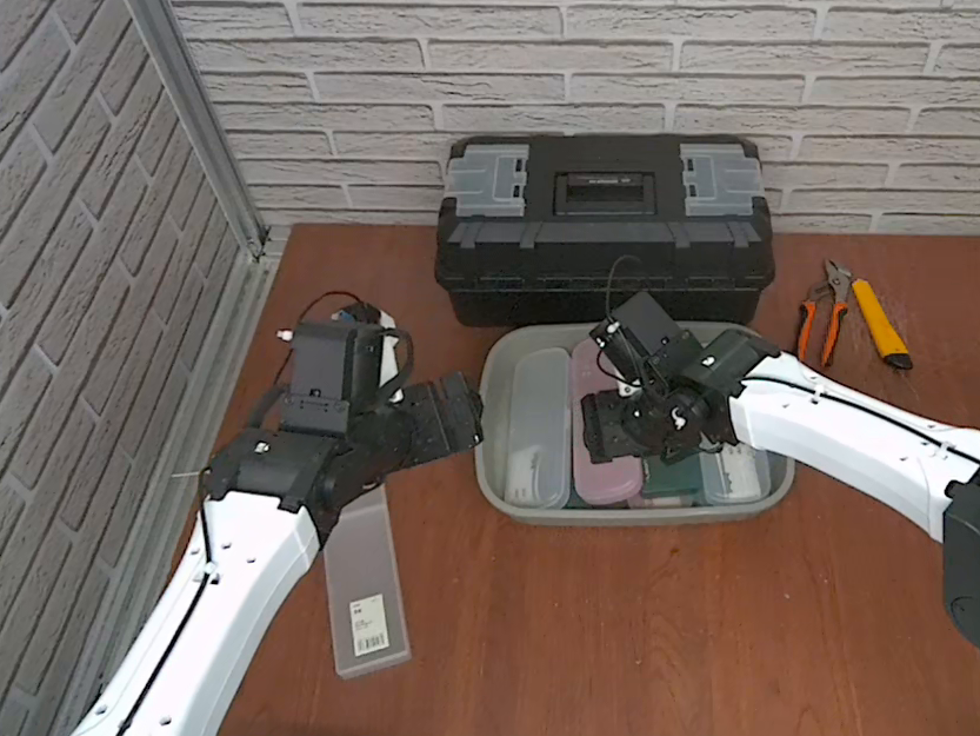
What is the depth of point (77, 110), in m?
0.87
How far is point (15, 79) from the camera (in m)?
0.77
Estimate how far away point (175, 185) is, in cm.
106.9
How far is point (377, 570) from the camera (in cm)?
89.9
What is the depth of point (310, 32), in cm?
102.5
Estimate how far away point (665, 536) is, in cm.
94.2
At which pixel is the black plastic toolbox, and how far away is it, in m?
(621, 225), 0.998 m
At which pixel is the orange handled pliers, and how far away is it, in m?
(835, 282), 1.171 m
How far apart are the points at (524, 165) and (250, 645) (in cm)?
69.9
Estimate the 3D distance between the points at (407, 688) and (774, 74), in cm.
81.9
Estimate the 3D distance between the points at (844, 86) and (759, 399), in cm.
61.4
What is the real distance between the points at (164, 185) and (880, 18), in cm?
88.8
